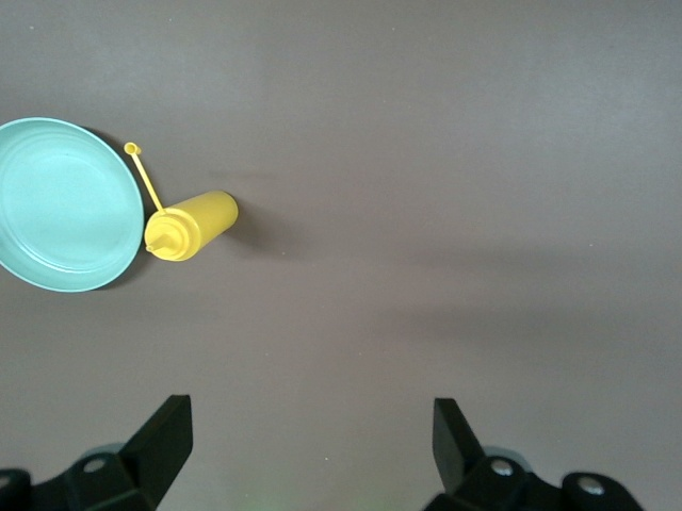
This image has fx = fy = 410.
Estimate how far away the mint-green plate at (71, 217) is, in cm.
47.4
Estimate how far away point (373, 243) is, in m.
0.497
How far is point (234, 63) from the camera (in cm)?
44.6
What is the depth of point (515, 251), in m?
0.500
